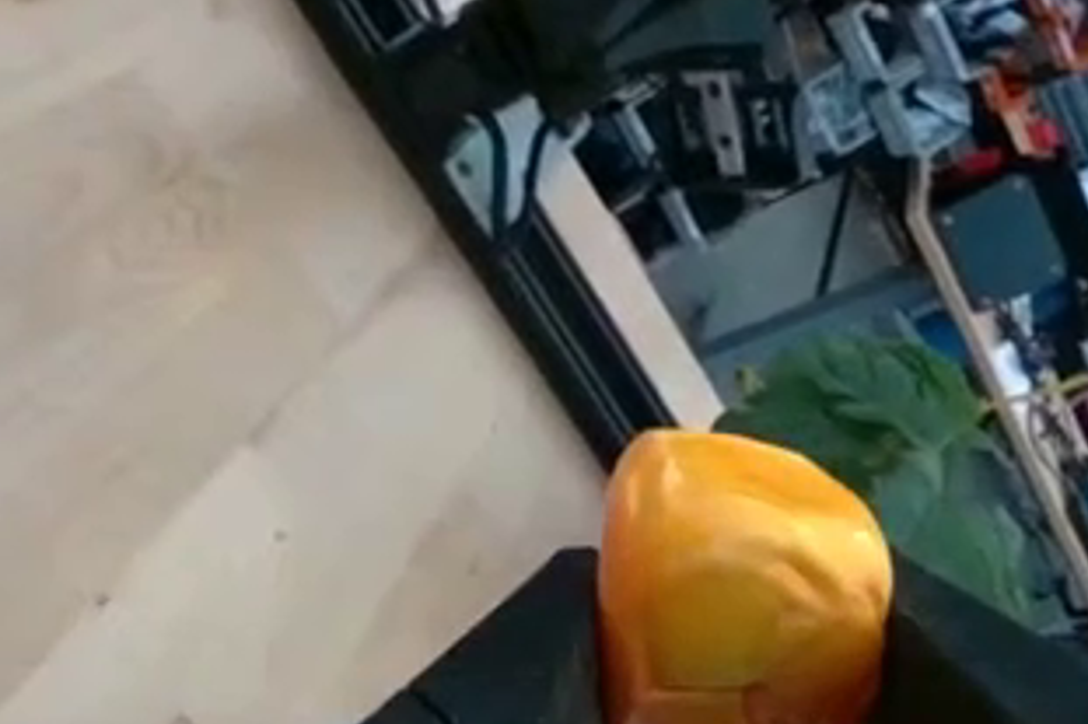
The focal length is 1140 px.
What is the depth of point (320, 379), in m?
0.499
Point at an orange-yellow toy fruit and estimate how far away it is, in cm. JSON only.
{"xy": [746, 550], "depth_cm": 8.9}
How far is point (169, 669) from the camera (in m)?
0.388
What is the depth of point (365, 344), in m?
0.532
